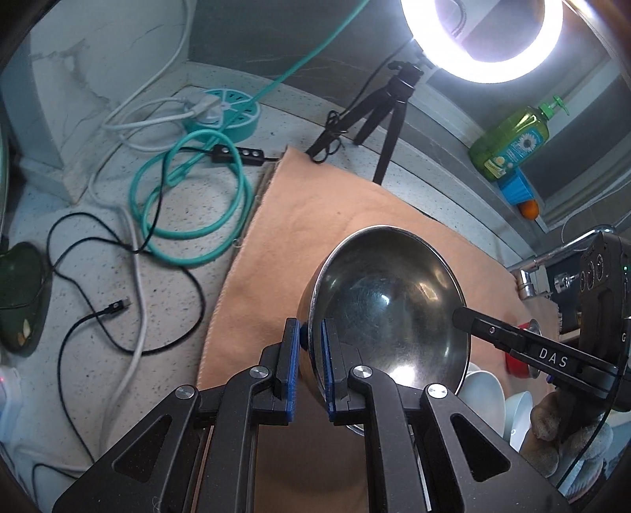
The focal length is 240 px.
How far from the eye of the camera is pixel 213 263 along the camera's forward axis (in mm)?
230

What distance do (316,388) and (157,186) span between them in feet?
0.887

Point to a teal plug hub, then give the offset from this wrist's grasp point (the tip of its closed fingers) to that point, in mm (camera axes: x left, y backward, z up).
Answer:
(227, 115), offset (117, -148, 238)

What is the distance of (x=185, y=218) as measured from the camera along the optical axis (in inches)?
9.30

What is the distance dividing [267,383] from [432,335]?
148 mm

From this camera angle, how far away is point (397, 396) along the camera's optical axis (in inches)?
2.52

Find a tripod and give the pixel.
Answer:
(391, 107)

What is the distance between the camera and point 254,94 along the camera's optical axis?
1.106 ft

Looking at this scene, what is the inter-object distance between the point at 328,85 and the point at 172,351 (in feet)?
1.391

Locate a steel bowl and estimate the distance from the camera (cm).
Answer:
(389, 304), 17.1 cm

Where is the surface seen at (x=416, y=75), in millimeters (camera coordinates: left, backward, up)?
(-121, -197, 213)

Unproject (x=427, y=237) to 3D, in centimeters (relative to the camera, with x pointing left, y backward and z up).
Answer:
(-16.6, -31.8, 3.4)

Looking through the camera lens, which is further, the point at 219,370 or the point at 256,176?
the point at 256,176

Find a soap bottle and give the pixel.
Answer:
(513, 142)

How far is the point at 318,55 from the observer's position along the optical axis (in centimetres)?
27.6

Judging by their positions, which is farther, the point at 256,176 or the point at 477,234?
the point at 477,234

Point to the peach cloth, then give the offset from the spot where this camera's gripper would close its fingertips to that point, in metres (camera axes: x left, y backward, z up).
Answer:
(316, 221), offset (-0.005, -0.120, 0.076)

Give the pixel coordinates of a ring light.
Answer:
(481, 40)

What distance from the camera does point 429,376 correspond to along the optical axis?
0.156 meters

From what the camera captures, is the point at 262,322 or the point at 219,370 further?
the point at 262,322

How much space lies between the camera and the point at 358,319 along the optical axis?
0.161 m

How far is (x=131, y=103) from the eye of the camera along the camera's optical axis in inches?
8.35

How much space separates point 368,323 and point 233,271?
0.374 ft
